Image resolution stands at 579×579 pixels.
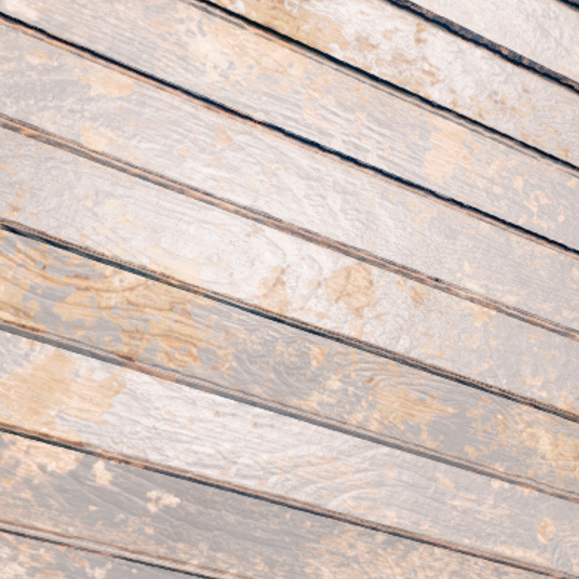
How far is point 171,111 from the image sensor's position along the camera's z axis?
1065mm

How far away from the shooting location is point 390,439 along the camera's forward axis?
1.28m

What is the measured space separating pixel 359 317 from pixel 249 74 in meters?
0.66

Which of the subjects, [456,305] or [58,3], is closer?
[58,3]

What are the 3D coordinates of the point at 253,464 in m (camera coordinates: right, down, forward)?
(-0.09, 0.42, 1.18)

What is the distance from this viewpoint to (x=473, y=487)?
4.51 feet

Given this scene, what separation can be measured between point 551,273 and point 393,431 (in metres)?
0.62

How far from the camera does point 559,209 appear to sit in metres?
1.38

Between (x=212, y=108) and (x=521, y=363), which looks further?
(x=521, y=363)

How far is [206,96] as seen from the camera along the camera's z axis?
107 cm

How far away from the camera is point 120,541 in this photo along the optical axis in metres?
1.10

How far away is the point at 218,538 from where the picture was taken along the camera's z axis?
1.17 metres

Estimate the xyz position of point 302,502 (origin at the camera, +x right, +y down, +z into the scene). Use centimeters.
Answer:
(2, 52, 122)

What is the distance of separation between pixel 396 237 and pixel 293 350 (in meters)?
0.39

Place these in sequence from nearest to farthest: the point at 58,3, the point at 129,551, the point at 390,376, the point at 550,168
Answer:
the point at 58,3 < the point at 129,551 < the point at 390,376 < the point at 550,168

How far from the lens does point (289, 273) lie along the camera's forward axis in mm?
1174

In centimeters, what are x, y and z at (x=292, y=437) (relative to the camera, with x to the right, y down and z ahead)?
(0, 36, 122)

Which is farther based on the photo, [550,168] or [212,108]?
[550,168]

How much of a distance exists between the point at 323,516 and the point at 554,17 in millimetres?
1465

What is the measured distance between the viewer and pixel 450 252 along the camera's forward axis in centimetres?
130

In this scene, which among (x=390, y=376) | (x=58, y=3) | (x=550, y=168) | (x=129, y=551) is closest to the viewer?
(x=58, y=3)

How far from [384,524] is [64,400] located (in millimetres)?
858

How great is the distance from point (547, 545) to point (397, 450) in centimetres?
52
